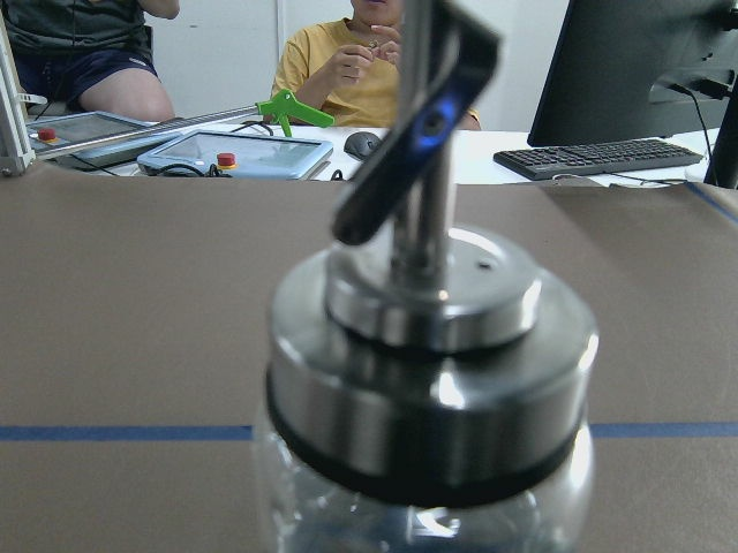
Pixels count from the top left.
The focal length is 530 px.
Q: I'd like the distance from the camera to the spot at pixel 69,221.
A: 503 millimeters
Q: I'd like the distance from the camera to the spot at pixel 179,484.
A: 250 millimeters
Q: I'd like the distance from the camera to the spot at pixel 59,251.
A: 449 millimeters
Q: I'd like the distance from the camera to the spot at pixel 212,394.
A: 304 millimeters
